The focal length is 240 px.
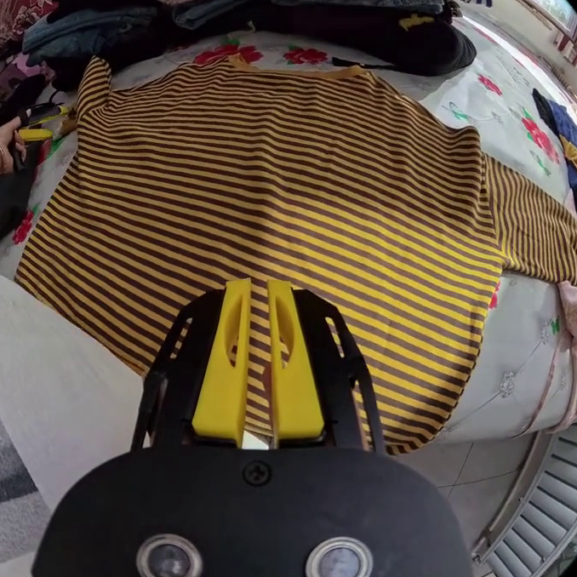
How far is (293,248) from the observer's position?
0.26 meters

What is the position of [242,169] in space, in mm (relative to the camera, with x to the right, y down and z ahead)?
(-54, -152, 276)

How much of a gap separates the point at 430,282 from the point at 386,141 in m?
0.20

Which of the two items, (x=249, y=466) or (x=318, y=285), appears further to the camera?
(x=318, y=285)

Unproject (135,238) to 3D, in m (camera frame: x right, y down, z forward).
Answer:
(-0.193, -0.065, 0.257)

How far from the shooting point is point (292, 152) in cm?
28.2

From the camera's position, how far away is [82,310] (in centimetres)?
23.4

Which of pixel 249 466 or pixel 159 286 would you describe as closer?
pixel 249 466

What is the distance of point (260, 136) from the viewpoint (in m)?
0.28

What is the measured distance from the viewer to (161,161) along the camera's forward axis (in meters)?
0.28

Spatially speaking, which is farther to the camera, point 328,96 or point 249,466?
point 328,96

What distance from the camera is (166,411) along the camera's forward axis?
0.06 metres

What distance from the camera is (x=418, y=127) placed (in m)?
0.29

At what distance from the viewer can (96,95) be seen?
273mm

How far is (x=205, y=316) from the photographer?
9.1 centimetres

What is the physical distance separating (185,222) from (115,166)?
188 millimetres

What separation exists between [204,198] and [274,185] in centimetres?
8.9

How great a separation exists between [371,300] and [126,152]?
418 millimetres

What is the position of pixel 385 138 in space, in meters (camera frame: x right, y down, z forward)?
(0.145, -0.210, 0.289)

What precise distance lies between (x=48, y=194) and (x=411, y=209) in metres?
0.62

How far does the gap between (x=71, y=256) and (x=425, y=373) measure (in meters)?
0.48
